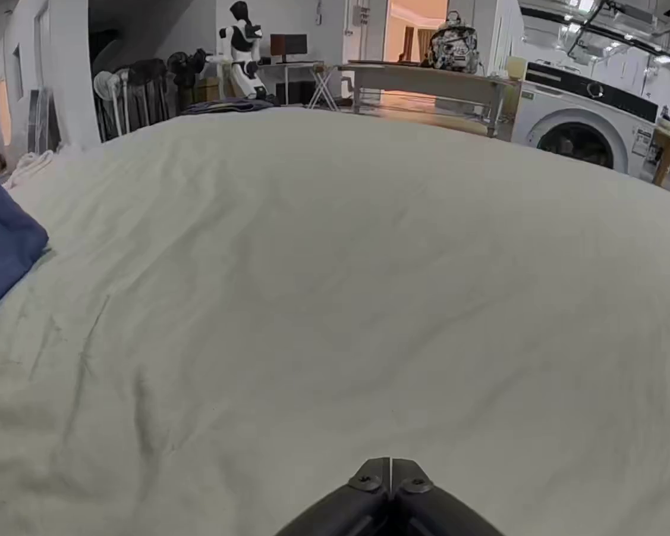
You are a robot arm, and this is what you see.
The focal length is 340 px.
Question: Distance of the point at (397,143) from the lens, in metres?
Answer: 0.667m

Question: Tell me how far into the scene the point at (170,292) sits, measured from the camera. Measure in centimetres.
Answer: 26.8cm

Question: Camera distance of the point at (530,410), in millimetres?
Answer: 164mm

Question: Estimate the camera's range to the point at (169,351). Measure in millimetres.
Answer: 215mm

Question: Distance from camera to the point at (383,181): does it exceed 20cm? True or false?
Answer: true

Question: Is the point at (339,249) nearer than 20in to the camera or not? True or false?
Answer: true

